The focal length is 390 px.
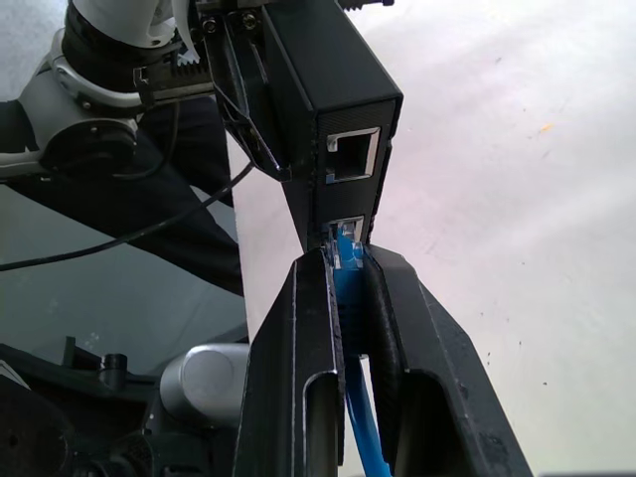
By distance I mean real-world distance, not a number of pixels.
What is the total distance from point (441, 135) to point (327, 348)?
257mm

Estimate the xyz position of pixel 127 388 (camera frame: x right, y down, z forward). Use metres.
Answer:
(-0.256, 0.207, 0.538)

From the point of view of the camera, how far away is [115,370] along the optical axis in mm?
558

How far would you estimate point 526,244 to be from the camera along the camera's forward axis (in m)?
0.219

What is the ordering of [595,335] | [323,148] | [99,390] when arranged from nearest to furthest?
[323,148]
[595,335]
[99,390]

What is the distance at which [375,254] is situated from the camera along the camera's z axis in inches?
3.53

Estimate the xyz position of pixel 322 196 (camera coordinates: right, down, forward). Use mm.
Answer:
(2, -10, 96)

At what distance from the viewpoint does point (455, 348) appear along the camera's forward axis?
2.53 inches

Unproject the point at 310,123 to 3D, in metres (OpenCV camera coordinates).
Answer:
(0.000, -0.023, 0.079)

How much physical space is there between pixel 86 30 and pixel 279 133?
16.4cm

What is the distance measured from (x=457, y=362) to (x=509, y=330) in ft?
0.540

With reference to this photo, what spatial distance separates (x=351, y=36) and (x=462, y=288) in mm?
171

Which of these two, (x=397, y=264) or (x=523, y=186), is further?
(x=523, y=186)

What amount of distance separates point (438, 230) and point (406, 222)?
0.023 metres

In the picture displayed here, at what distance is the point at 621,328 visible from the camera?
18.1 centimetres

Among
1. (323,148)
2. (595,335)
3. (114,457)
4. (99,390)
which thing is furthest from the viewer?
(99,390)

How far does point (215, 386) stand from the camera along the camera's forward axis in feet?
1.307

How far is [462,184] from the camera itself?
0.844ft

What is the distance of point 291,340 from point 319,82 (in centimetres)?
5.3

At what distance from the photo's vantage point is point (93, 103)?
0.227m

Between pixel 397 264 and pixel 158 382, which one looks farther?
pixel 158 382

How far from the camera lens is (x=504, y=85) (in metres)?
0.276
